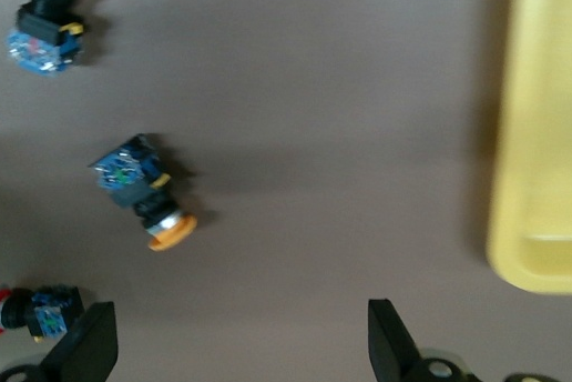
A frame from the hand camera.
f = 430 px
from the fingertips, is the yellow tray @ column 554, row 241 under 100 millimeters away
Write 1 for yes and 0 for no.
0

